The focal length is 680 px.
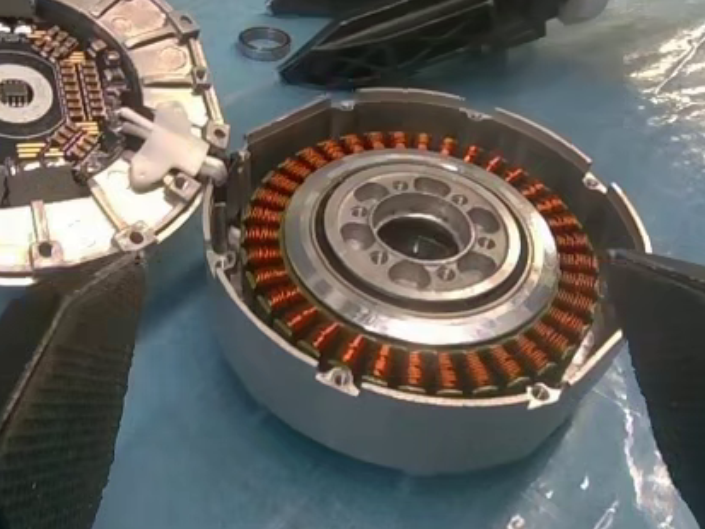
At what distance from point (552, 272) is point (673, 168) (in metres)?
0.122

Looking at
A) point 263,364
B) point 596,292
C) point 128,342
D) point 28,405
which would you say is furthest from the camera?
point 596,292

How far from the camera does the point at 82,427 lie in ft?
0.254

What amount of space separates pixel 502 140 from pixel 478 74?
3.95 inches

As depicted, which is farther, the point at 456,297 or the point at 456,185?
the point at 456,185

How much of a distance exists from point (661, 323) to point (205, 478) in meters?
0.098

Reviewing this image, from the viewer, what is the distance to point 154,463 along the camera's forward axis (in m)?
0.145

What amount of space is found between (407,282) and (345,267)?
1.4 cm

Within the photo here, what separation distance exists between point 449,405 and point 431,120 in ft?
0.289

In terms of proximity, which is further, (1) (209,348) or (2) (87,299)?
(1) (209,348)

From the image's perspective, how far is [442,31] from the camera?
230 millimetres

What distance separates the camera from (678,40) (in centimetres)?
30.3

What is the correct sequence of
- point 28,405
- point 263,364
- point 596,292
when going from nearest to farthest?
point 28,405 < point 263,364 < point 596,292

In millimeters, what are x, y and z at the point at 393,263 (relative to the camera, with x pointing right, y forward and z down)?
(8, 140, 0)

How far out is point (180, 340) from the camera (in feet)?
0.544

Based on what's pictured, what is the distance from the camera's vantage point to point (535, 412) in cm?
12.2

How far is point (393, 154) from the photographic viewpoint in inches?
6.52

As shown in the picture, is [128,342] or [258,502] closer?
[128,342]

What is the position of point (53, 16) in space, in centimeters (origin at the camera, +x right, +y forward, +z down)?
(-7.1, 14.9, -5.9)

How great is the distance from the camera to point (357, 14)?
0.233 metres

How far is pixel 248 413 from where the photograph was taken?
154 millimetres

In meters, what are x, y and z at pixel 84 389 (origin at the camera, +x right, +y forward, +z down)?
(-0.032, 0.078, 0.015)

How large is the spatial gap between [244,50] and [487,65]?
0.319ft
